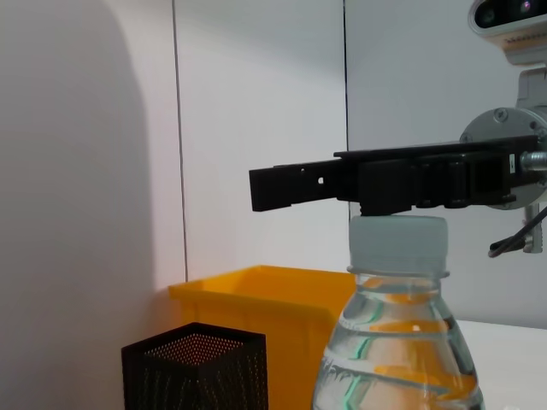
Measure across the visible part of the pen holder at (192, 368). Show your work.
Physical size ≈ 9.7 cm
Edges: (122, 366), (266, 366)
Size in pixels = 266 − 122 = 144 px
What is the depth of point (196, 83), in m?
0.558
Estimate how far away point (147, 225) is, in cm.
50.2
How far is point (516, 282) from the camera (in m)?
0.754
